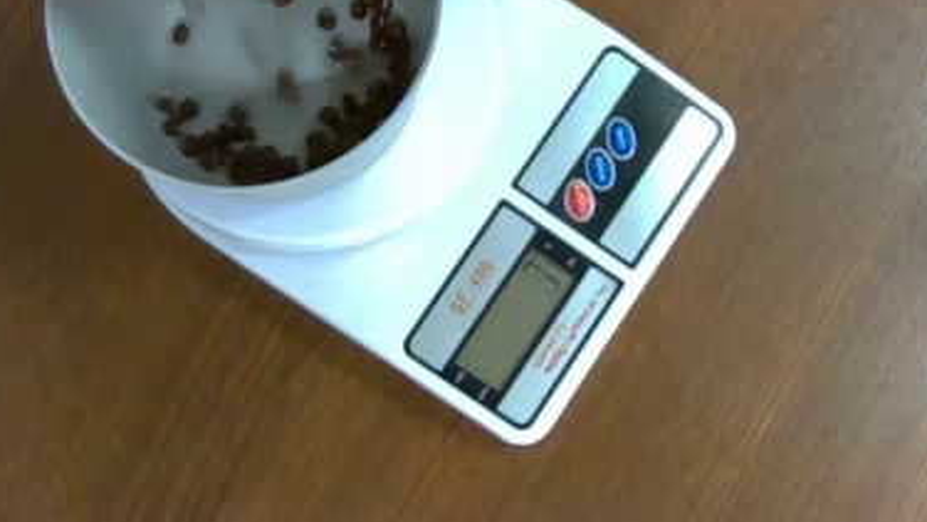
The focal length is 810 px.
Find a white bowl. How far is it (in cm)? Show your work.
Location: (117, 3)
Opposite edges: (53, 64), (423, 64)
Span in the image = 423 − 53 = 370 px
Actual span ≈ 11.4 cm
Distance = focal length × actual span / span in the image = 810 × 11.4 / 370 = 25.0 cm
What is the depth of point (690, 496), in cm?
30.9
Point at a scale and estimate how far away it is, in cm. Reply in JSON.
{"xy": [512, 216], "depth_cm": 29.9}
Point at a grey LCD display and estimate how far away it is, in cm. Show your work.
Location: (540, 283)
Opposite edges: (475, 377), (553, 263)
Span in the image = √((553 − 475)² + (377 − 263)²) = 138 px
Actual span ≈ 5.1 cm
Distance = focal length × actual span / span in the image = 810 × 5.1 / 138 = 29.9 cm
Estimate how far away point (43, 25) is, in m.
0.329
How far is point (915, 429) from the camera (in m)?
0.313
